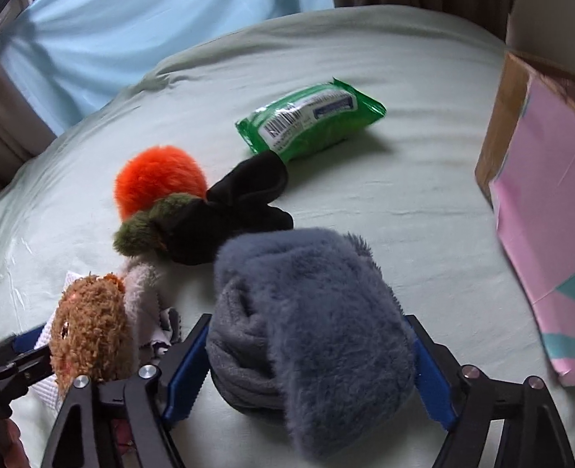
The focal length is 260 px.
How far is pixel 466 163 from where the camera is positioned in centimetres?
14.3

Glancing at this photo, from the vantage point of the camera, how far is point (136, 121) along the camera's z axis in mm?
317

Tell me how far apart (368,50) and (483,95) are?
6.62 inches

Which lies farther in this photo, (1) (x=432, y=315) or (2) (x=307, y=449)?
(1) (x=432, y=315)

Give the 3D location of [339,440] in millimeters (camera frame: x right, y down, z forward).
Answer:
(15, 62, 58)

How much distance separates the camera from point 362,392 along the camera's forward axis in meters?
0.060

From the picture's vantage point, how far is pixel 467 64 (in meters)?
0.227

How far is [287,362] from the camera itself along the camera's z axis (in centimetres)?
6.3

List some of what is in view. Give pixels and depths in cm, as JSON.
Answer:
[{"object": "grey sock", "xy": [306, 333], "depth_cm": 6.5}]

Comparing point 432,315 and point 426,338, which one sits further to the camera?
point 432,315

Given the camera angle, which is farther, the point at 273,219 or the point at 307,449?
the point at 273,219

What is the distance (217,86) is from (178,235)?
10.59 inches

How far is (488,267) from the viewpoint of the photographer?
0.346 ft

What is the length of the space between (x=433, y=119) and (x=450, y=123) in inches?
0.62

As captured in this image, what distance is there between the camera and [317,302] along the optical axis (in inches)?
2.76

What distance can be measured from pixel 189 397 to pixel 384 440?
8.2 centimetres

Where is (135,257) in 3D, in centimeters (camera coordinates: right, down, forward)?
(-9.4, 1.3, 13.9)

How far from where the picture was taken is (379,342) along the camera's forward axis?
0.223 ft
